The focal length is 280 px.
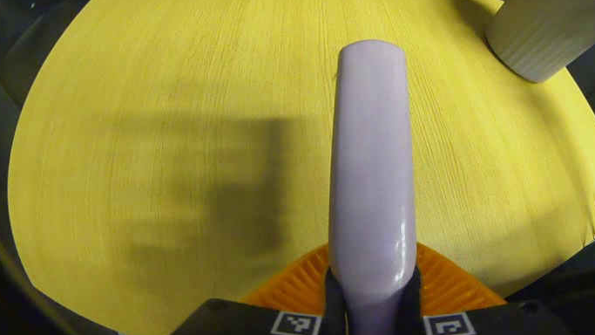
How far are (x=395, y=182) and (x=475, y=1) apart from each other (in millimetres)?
662

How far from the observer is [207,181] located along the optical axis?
0.237 metres

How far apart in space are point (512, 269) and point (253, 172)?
293mm

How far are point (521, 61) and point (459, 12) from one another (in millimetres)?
184

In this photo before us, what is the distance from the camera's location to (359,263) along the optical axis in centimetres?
9.9

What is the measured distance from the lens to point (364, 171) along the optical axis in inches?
4.18

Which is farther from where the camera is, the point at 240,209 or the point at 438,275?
the point at 240,209

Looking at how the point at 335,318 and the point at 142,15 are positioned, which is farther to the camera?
the point at 142,15

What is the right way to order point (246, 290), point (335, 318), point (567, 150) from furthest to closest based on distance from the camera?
point (567, 150) > point (246, 290) > point (335, 318)

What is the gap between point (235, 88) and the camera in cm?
27.4

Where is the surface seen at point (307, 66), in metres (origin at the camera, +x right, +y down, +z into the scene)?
(0.007, -0.128, 0.296)

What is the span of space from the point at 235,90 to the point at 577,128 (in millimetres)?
589

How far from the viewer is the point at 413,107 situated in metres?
0.291

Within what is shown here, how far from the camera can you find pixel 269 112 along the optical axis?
0.268m

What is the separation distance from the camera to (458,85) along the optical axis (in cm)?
31.6

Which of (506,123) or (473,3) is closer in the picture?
(506,123)

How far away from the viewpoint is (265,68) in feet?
0.944

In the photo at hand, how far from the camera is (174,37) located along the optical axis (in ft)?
0.959

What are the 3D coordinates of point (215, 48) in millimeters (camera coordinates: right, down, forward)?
(-104, -149, 292)

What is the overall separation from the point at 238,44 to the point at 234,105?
0.098 m

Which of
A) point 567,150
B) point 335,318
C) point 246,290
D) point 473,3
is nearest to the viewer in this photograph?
point 335,318

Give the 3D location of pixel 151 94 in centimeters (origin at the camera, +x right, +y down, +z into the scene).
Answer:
(-16.1, -7.6, 26.0)

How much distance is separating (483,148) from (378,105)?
0.826 ft
